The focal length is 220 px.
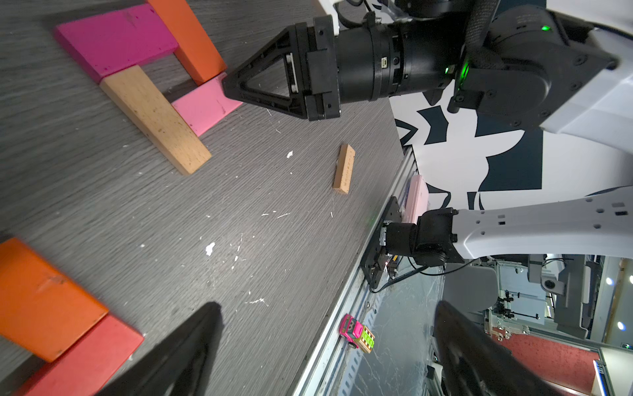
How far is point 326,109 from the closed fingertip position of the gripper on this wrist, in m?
0.137

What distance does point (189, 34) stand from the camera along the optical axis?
182 mm

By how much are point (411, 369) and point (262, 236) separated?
0.580 meters

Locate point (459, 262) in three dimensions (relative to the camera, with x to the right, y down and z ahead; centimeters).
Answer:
(23.2, 11.5, 37.7)

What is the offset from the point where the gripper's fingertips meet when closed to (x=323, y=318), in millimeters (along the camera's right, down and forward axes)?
(2, 127, 232)

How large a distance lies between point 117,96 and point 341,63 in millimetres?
160

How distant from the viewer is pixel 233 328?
0.214 m

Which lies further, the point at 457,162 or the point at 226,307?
the point at 457,162

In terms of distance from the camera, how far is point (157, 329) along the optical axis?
0.167m

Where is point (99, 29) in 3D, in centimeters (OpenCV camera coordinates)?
(-14.3, -9.6, 14.1)

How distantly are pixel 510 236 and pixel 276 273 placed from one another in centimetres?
32.3

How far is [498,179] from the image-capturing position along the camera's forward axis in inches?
23.56

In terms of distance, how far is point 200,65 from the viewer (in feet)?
0.618

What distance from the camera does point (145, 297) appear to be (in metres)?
0.162

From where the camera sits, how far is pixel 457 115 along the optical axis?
1.844 feet

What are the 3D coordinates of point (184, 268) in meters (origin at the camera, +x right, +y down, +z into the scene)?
(-0.115, 0.061, 0.183)

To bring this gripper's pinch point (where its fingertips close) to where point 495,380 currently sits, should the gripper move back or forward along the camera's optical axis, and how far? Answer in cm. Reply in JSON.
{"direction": "back", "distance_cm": 3.3}

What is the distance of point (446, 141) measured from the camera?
0.610m

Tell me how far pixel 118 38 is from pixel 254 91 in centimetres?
9.2

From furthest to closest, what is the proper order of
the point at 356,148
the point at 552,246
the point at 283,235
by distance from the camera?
the point at 356,148 → the point at 552,246 → the point at 283,235

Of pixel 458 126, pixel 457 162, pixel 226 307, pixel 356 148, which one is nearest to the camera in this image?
pixel 226 307

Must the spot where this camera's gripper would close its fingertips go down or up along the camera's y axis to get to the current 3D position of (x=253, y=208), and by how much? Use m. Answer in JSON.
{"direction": "up", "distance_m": 0.032}

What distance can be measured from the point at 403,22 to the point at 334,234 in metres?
0.262

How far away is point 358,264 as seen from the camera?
1.310 ft

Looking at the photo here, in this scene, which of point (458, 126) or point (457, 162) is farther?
point (457, 162)

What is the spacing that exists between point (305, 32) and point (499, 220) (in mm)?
352
